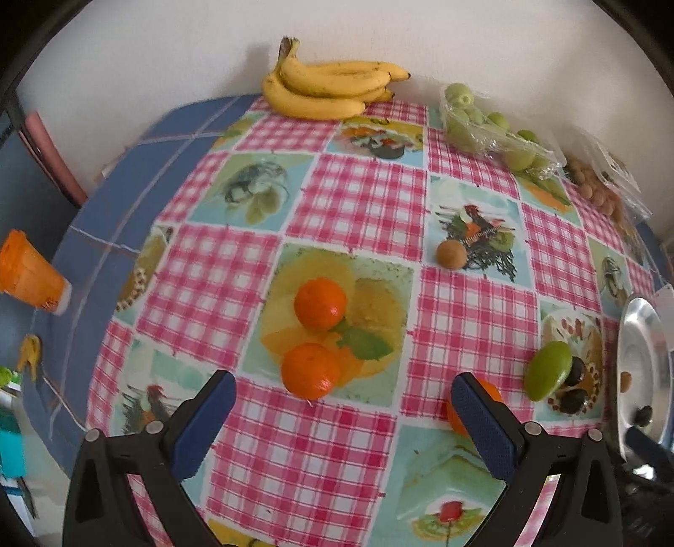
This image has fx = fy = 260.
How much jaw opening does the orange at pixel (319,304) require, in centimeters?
About 3.6 centimetres across.
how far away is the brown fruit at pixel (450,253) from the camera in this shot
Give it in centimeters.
19.3 centimetres or so.
